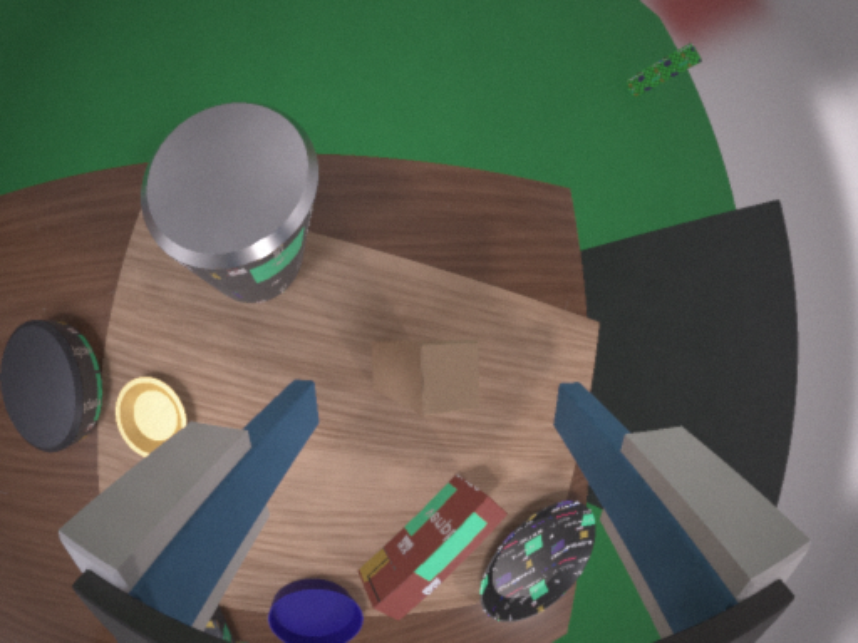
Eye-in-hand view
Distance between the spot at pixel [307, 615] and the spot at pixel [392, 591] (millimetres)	93
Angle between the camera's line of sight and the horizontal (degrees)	67
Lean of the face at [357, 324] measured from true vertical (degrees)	90
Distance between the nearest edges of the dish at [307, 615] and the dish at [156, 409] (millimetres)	128
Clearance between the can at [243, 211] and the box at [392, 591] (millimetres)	185
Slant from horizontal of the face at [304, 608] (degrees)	0
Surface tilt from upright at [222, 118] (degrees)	90
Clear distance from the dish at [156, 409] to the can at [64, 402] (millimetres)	17
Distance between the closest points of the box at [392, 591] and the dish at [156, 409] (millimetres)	160
